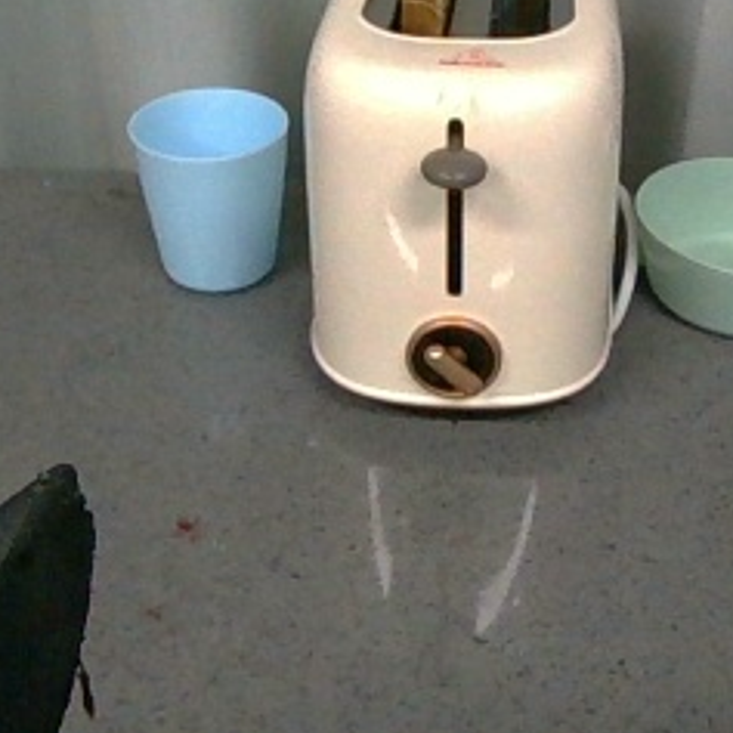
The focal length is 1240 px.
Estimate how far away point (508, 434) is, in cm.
54.6
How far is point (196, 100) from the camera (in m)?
0.64
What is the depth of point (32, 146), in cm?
75.5
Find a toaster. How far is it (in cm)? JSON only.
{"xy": [474, 267], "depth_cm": 49.0}
